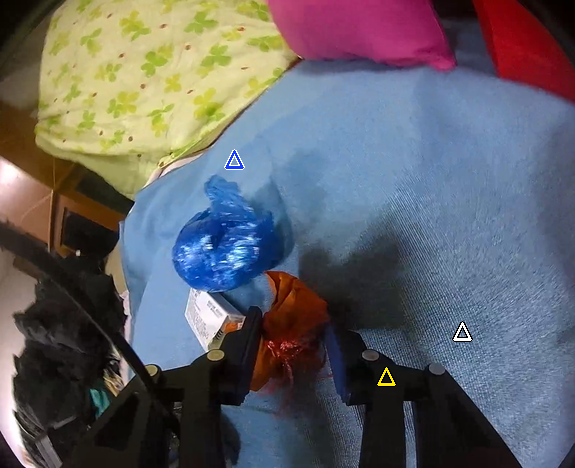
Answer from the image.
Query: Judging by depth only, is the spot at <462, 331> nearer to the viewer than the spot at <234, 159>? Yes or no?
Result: yes
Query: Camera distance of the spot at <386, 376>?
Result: 0.061 metres
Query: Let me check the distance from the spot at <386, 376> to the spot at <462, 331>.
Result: 0.051 metres
